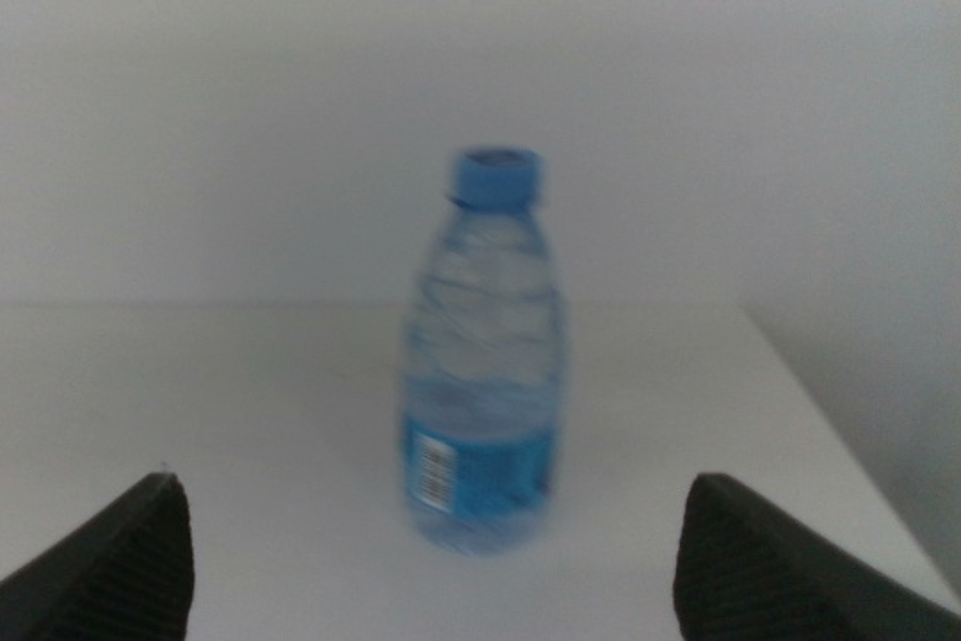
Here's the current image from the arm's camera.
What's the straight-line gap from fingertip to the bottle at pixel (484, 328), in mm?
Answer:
about 177 millimeters
